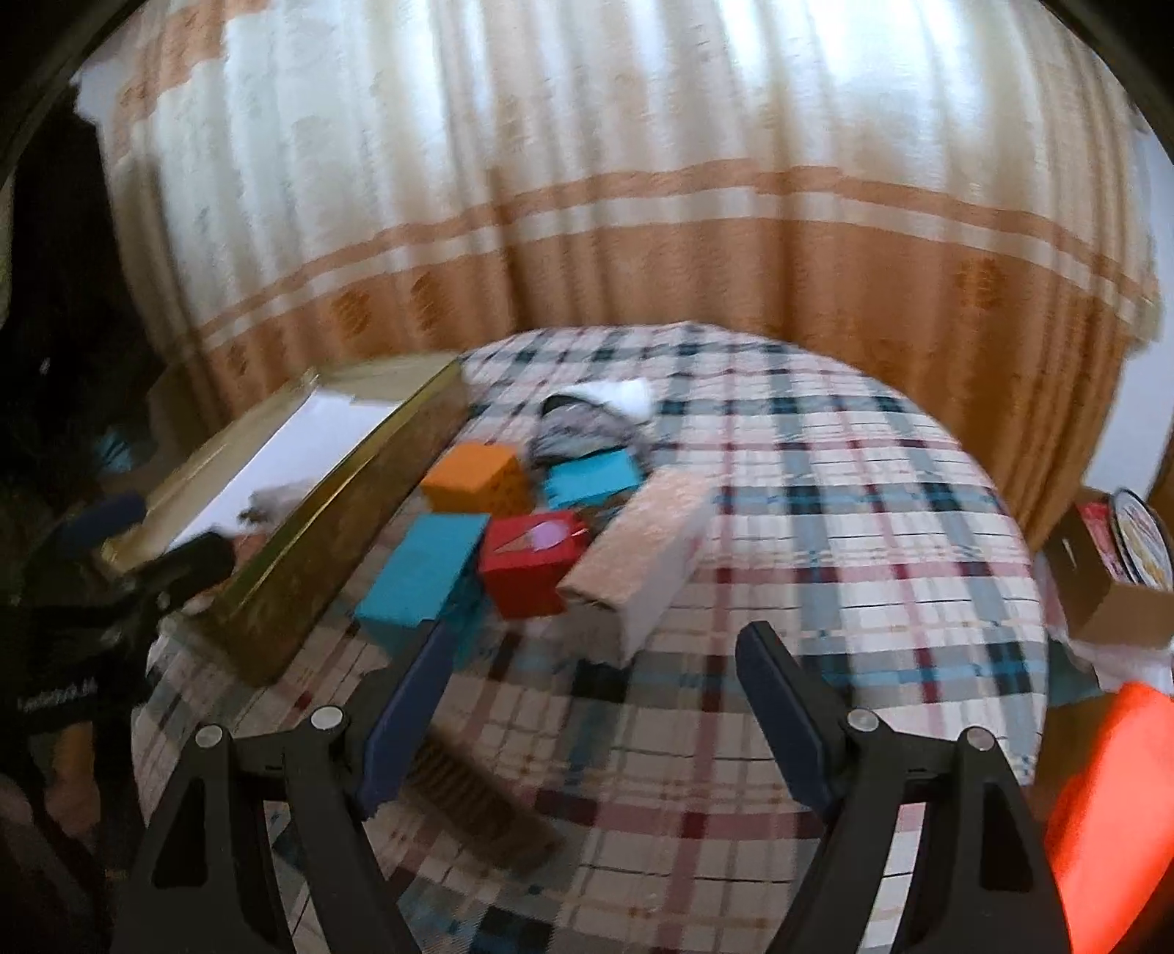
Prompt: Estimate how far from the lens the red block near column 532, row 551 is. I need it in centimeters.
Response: From the viewpoint of this photo, the red block near column 532, row 551 is 17.7 centimeters away.

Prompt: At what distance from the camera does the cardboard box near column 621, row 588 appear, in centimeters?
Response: From where the picture was taken, the cardboard box near column 621, row 588 is about 14.1 centimeters away.

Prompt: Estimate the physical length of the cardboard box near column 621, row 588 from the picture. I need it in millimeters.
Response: The real-world length of the cardboard box near column 621, row 588 comes to approximately 86 millimeters.

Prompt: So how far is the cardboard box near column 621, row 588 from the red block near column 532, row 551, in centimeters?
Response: A straight line from the cardboard box near column 621, row 588 to the red block near column 532, row 551 would be 4.9 centimeters long.

